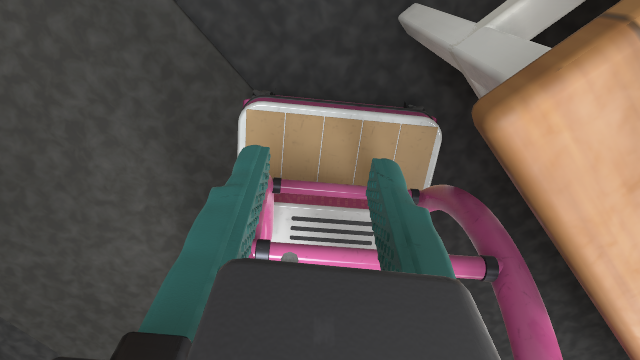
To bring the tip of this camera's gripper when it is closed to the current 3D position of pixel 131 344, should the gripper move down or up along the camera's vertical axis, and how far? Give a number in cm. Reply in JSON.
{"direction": "down", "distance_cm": 3.3}

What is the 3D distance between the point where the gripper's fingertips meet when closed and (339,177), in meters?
0.867

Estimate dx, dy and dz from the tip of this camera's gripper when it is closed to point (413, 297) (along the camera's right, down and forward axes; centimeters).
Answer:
(1.1, 1.7, -12.2)

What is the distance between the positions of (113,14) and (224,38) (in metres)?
0.277

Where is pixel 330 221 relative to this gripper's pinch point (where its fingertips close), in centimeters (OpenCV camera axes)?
(2.6, 10.5, 82.8)

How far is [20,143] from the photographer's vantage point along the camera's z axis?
1.188 m

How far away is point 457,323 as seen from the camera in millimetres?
44

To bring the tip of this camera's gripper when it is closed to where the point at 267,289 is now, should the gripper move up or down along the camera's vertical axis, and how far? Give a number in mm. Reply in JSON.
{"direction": "down", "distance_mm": 16}

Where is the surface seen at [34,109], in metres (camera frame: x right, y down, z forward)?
(-0.797, -0.197, 1.142)

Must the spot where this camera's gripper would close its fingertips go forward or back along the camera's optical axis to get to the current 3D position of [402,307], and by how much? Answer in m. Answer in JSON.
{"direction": "back", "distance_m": 0.123}

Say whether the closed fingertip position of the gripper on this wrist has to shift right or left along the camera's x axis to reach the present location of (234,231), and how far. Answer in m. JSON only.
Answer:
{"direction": "left", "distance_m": 0.023}

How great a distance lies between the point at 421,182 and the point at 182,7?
0.752 meters

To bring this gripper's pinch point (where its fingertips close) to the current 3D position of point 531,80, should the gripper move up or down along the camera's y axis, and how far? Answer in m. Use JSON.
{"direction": "up", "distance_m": 0.066}

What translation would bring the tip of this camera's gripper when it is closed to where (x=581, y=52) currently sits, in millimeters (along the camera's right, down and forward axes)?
(175, -81, 105)

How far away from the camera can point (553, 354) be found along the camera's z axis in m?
0.428

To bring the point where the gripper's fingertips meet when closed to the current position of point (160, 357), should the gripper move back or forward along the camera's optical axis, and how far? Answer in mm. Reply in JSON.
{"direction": "back", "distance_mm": 99}

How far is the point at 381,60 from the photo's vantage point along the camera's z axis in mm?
1097

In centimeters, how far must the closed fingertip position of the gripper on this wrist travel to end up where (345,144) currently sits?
83.2

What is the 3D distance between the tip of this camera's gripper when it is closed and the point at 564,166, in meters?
0.224

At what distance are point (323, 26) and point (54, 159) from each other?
877mm
